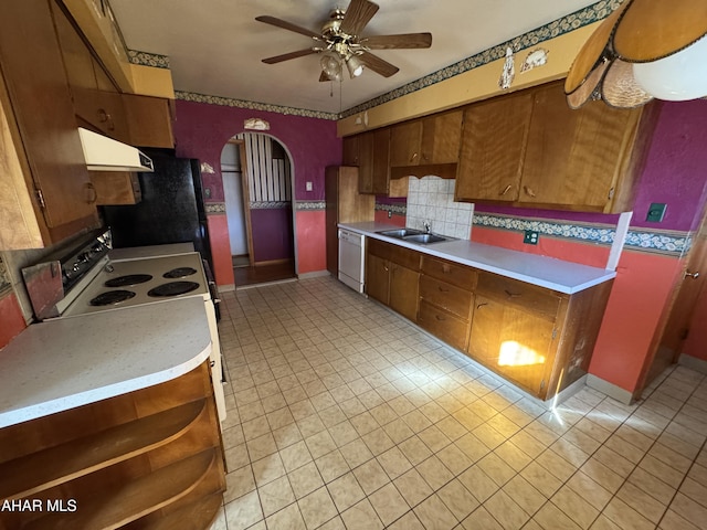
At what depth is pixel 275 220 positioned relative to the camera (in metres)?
5.07

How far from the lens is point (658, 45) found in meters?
0.54

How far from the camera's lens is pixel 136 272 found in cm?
191

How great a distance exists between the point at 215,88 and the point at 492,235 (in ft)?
10.7

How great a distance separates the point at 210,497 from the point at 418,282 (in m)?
2.12

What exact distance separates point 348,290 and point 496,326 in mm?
2171

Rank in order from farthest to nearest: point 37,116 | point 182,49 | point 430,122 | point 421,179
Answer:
point 421,179
point 430,122
point 182,49
point 37,116

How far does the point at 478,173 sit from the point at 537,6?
3.34ft

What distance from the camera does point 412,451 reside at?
159 cm

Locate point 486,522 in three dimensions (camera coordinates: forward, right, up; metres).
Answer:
(1.26, 0.59, -1.15)

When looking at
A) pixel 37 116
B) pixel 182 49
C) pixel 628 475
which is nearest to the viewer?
pixel 37 116

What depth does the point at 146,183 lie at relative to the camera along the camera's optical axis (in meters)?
2.56

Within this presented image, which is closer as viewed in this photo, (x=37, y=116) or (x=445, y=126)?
(x=37, y=116)

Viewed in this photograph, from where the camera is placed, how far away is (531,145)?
196 cm

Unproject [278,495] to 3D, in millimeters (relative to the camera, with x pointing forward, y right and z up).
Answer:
(1366, -361, -1115)

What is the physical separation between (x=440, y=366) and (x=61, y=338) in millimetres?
2291

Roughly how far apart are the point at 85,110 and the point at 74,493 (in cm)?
144

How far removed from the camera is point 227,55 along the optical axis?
226 centimetres

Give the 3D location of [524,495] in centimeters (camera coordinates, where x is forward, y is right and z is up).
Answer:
(138, 83, -112)

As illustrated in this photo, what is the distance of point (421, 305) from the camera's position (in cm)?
273

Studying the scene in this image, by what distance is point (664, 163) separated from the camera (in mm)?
1695

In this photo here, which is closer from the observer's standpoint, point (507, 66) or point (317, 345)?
point (507, 66)

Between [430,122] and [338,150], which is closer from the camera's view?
[430,122]
